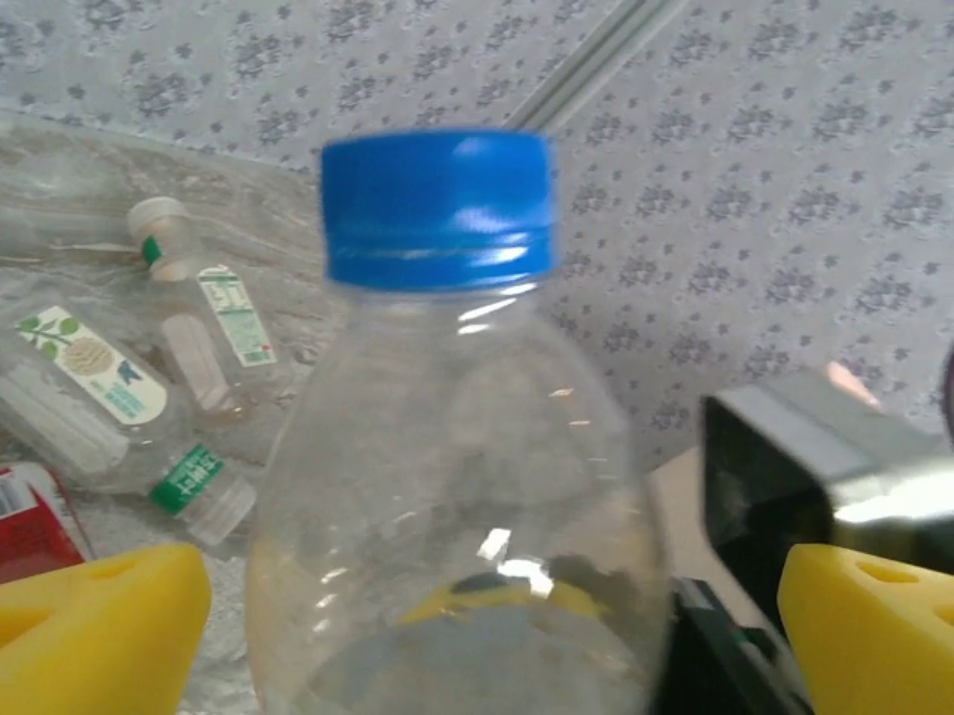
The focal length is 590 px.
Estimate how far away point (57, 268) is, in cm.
37.8
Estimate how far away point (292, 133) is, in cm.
60.2
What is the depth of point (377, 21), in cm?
53.4
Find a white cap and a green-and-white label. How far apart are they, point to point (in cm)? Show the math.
White cap: pixel (160, 207), depth: about 40.6 cm
Green-and-white label: pixel (224, 289), depth: about 39.0 cm
Offset across the image: about 8.0 cm
Depth offset = 40.6 - 39.0 = 1.6 cm
Total distance = sqrt(offset across the image^2 + depth offset^2) = sqrt(8.0^2 + 1.6^2) = 8.2 cm
